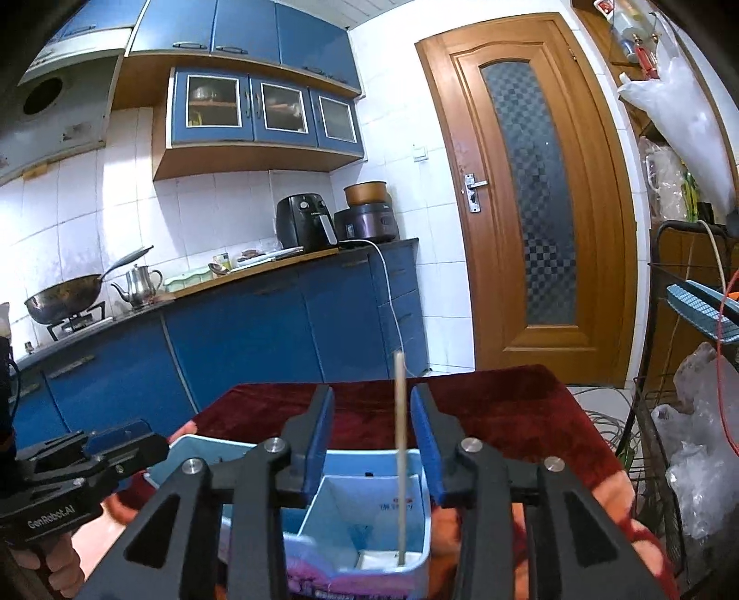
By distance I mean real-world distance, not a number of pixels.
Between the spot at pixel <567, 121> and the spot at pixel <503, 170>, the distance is 419 mm.
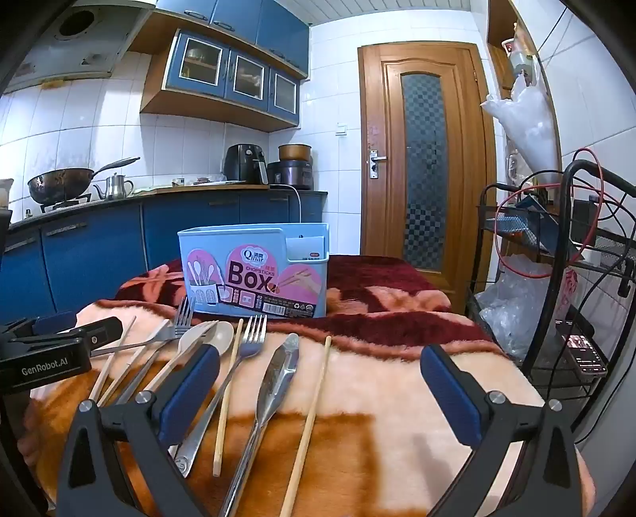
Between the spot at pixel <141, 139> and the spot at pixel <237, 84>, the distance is 614 mm.
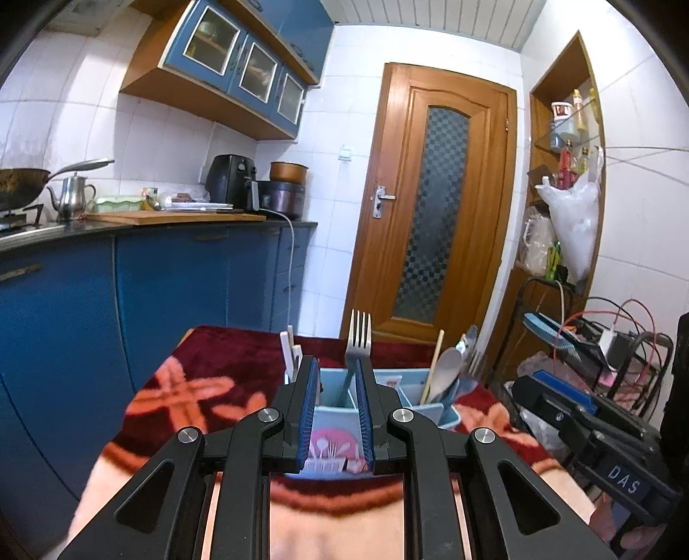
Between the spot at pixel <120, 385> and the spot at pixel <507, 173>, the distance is 1955 mm.
